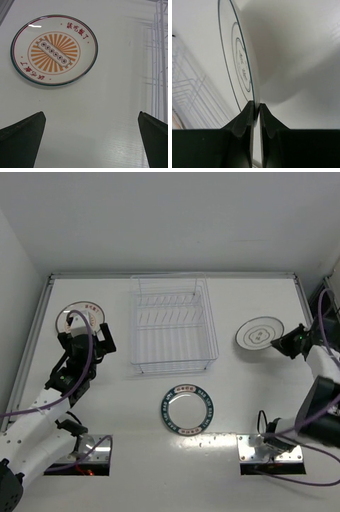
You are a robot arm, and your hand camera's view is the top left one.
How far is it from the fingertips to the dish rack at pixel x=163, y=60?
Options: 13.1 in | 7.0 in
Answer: 13.1 in
